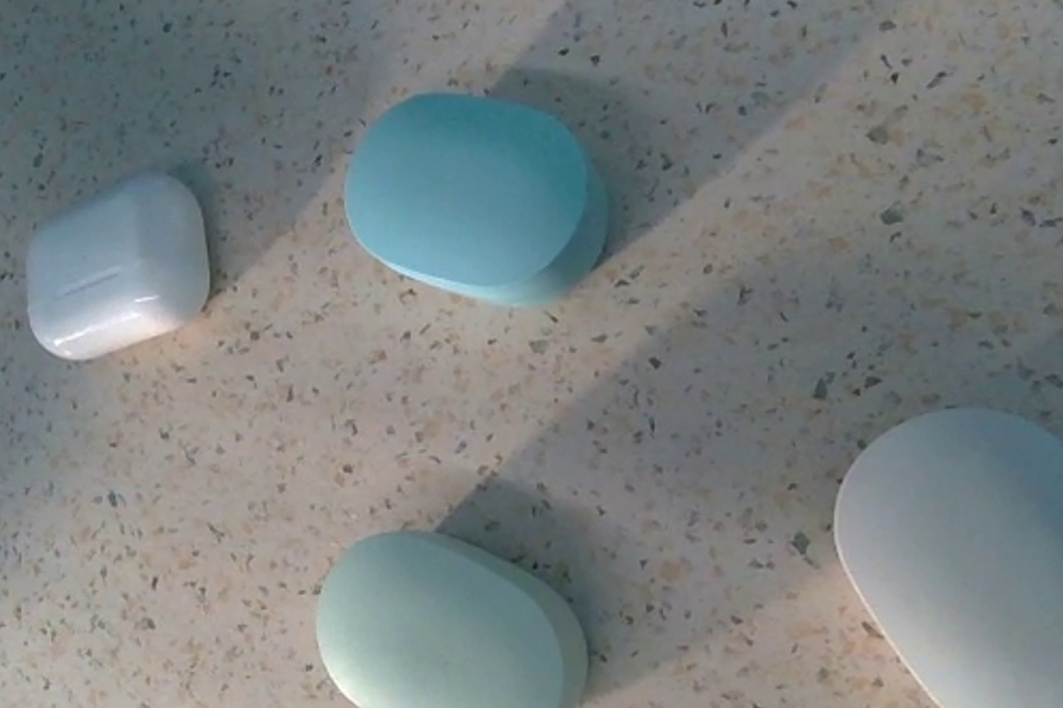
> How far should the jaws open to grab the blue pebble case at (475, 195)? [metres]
Just about 0.042 m.
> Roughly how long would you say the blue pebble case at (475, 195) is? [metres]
I'd put the blue pebble case at (475, 195) at 0.061 m.
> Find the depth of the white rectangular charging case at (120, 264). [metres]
Approximately 0.222 m.
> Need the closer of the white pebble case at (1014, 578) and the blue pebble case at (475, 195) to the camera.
It's the white pebble case.
